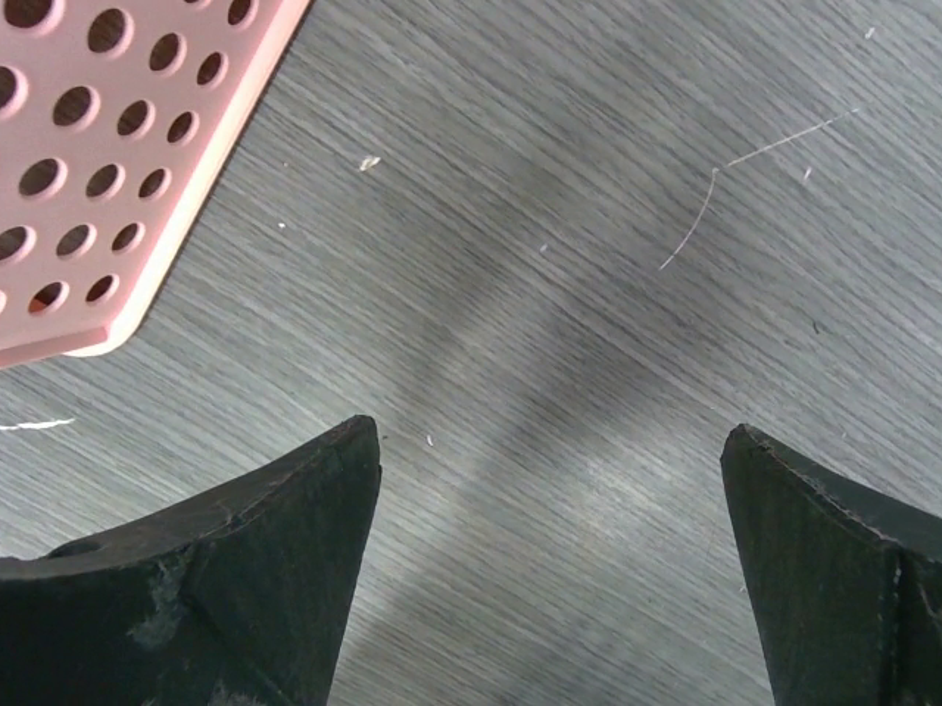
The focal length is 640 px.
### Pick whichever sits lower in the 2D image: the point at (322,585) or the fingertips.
The point at (322,585) is lower in the 2D image.

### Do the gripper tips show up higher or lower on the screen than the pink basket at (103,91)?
In the picture, the gripper tips appear lower than the pink basket at (103,91).

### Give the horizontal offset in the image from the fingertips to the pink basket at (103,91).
Maybe 3.2 inches left.

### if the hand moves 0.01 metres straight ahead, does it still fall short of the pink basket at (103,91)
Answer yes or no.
yes

